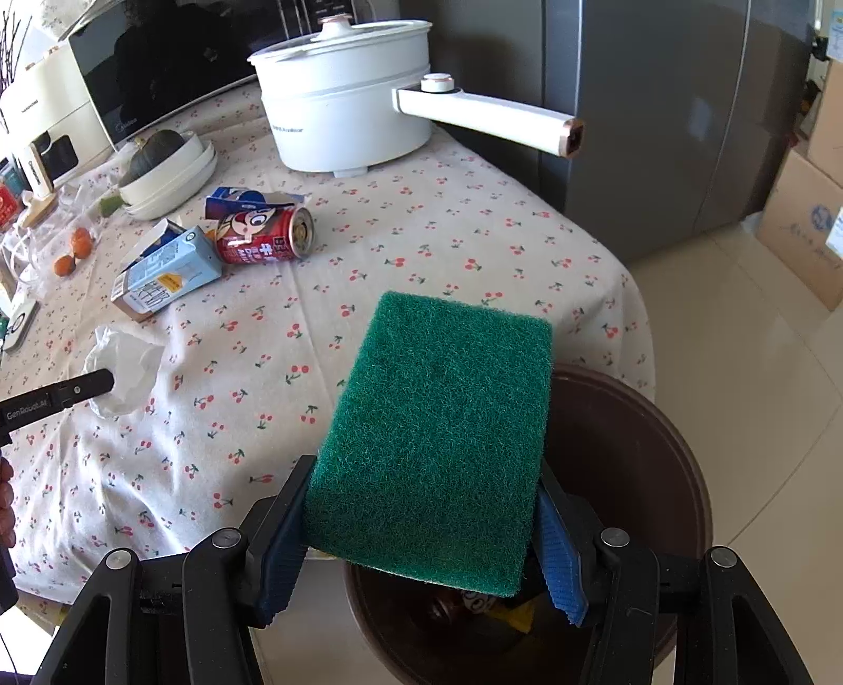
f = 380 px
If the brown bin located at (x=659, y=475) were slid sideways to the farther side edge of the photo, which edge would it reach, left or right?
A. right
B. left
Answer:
B.
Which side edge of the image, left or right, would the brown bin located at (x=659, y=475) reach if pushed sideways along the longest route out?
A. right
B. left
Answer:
B.
